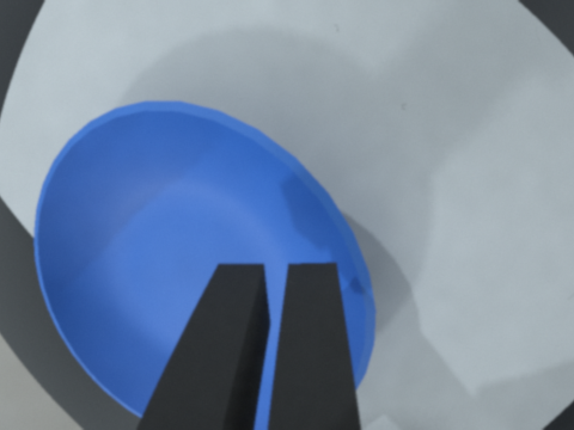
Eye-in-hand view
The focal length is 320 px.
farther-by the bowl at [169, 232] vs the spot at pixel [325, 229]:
31mm
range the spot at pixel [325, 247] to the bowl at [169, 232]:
64mm
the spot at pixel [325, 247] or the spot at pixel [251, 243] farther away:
the spot at pixel [251, 243]
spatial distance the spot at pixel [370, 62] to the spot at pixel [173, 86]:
74mm
